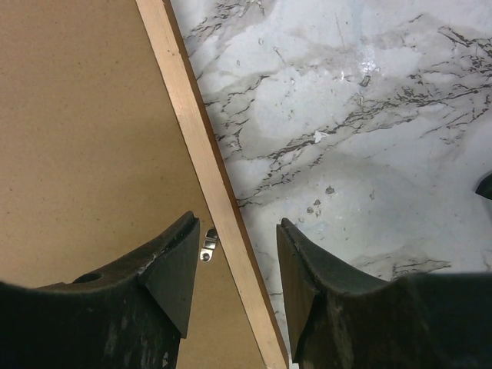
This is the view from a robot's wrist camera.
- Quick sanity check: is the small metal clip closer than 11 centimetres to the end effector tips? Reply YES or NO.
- YES
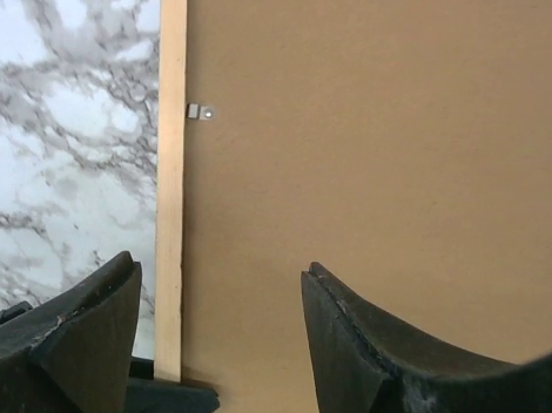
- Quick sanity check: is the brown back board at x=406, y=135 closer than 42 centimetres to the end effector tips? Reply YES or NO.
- YES
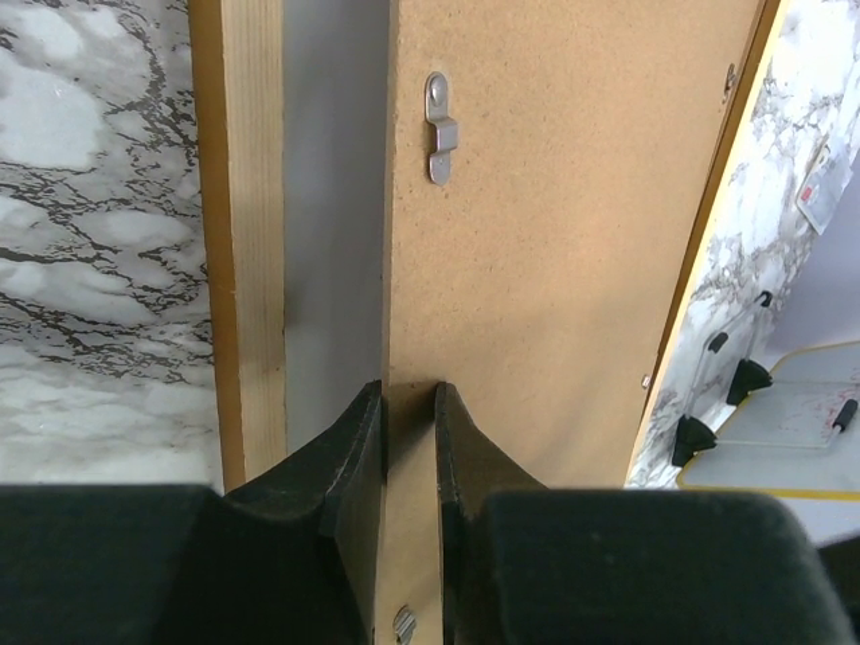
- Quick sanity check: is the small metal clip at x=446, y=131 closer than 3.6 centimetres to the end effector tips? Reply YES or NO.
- NO
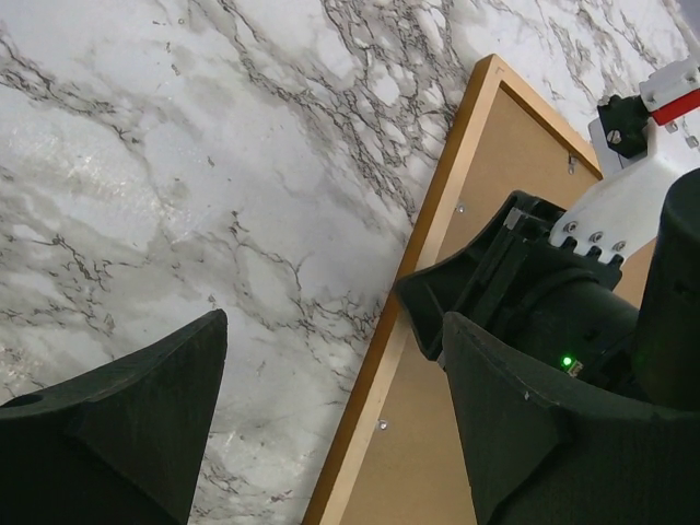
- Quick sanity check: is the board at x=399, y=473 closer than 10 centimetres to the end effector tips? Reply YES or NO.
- NO
